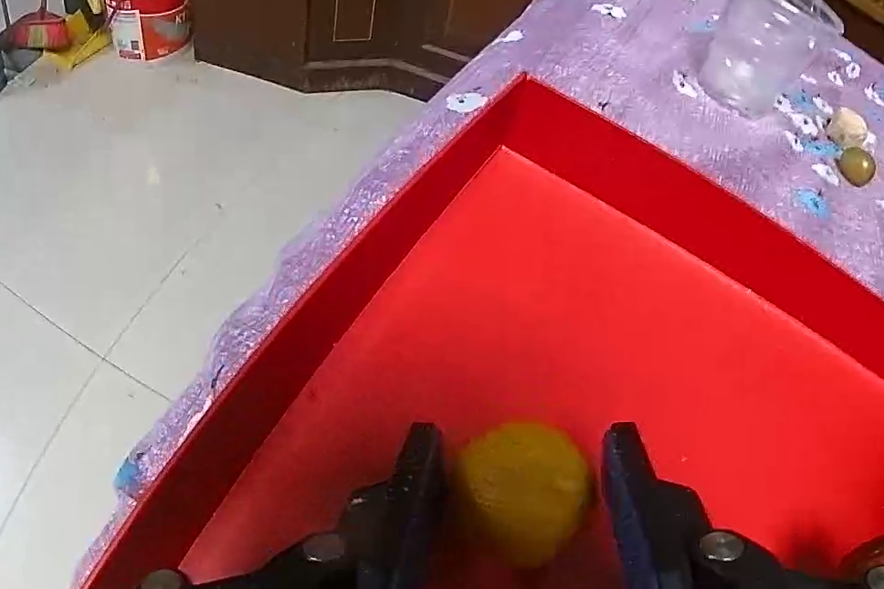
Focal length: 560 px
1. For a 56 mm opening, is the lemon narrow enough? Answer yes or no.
yes
